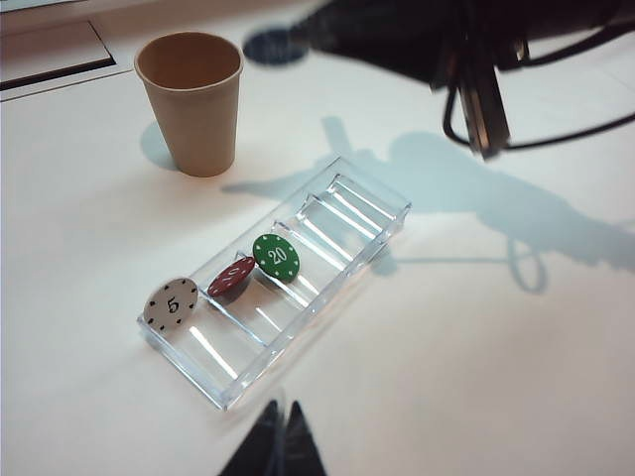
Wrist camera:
which direction should the robot hand go, and how much, to face the tan paper cup near 189,69 straight on
(a) right by 4 inches, up by 1 inch
(b) left by 4 inches, down by 1 inch
(c) right by 4 inches, down by 1 inch
(d) left by 4 inches, up by 1 inch

d

hmm, the red chip near 234,273... left of my hand or right?
(a) right
(b) left

b

What is the Euclidean distance from the gripper fingertips to the green chip near 274,253?
(a) 6 inches
(b) 9 inches

b

I need the approach-axis distance from the fingertips to the red chip near 234,273.
(a) 26 inches
(b) 49 inches
(c) 14 inches
(d) 8 inches

d

Quick check: fingertips to the tan paper cup near 189,69, along the approach axis, how far?
(a) 12 inches
(b) 7 inches

a

